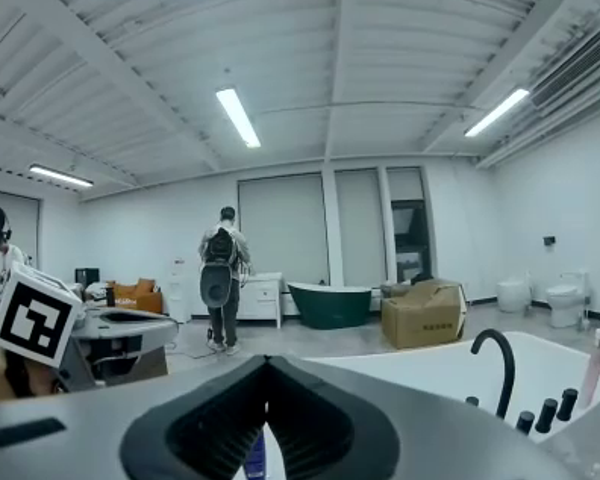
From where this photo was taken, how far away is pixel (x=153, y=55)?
1.4 m
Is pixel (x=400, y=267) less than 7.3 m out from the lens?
yes
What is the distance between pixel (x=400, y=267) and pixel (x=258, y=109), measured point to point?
3.3 m
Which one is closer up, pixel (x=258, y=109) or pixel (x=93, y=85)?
pixel (x=93, y=85)
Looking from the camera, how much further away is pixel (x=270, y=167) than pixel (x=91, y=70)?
2.7 m
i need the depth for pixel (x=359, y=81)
2.2 m
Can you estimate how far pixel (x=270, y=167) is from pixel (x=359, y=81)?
2.2 m
